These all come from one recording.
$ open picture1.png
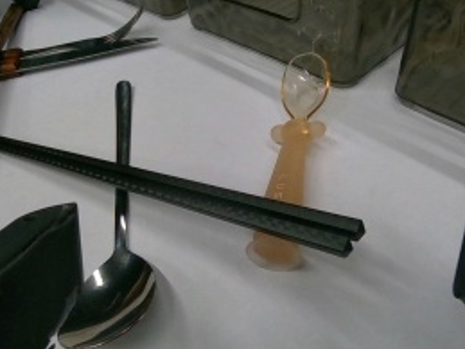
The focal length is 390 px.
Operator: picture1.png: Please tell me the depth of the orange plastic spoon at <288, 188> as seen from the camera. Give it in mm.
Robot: around 162 millimetres
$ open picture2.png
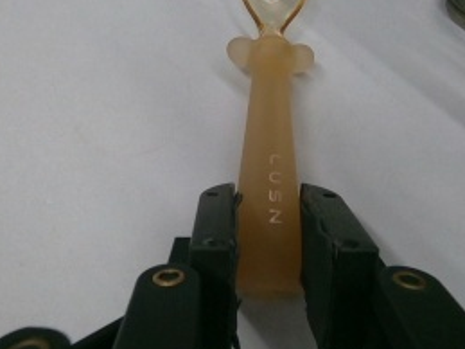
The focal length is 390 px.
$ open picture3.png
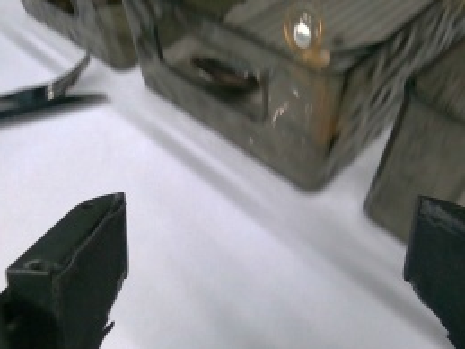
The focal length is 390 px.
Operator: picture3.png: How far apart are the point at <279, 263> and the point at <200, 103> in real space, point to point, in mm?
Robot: around 104 millimetres
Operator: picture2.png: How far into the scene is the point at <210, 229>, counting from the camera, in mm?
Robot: around 73 millimetres
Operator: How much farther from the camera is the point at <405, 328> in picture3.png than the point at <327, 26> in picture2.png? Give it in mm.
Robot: 24 millimetres
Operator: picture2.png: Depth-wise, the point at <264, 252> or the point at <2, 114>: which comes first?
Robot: the point at <264, 252>
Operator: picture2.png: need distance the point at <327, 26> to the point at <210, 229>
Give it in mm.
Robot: around 96 millimetres
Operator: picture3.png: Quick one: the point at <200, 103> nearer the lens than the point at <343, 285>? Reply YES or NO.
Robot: NO
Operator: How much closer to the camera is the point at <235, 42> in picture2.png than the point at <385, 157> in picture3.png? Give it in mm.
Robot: 38 millimetres
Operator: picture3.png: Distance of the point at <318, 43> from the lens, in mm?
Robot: around 296 millimetres
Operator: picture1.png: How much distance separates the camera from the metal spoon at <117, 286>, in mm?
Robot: around 140 millimetres
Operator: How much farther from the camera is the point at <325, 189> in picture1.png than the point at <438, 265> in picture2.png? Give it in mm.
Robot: 71 millimetres
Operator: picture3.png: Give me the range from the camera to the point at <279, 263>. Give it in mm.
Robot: around 183 millimetres
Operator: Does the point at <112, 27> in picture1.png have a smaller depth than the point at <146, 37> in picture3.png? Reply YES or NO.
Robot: NO
